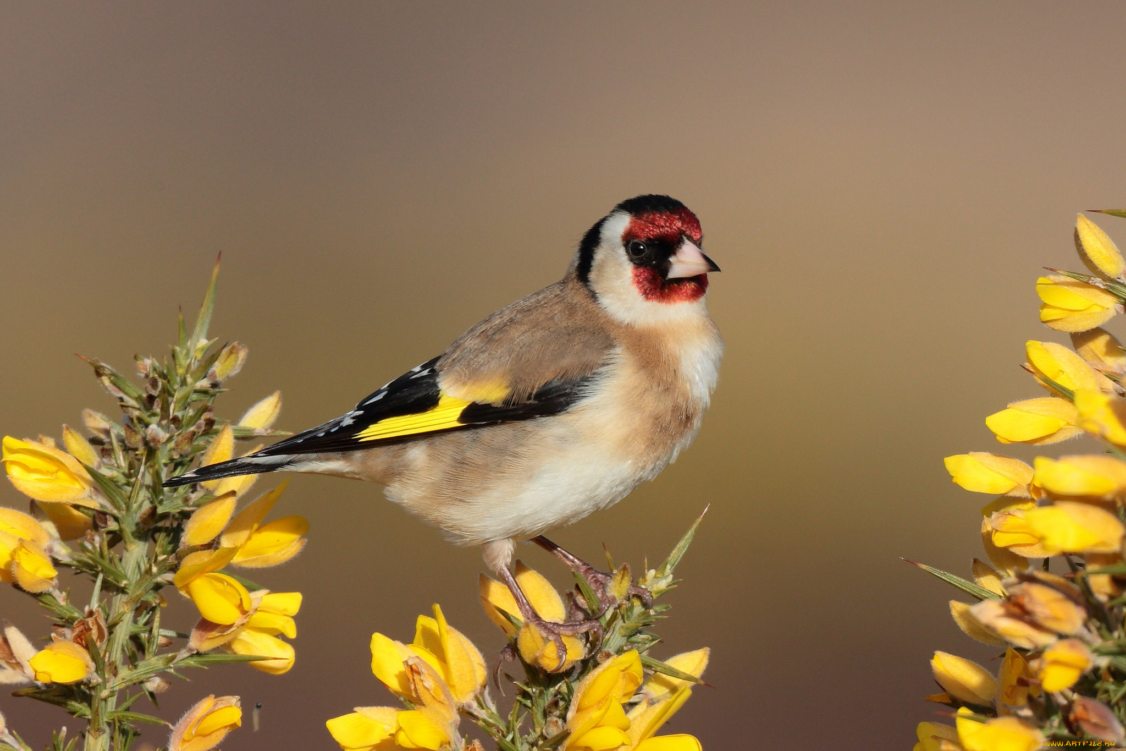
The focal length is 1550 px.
### How long does the yellow flower at (1034, 612) measure from end to end? Round it.
2 centimetres.

### Find the distance between the yellow flower at (1034, 612) and the camera. Round it.
30 centimetres.

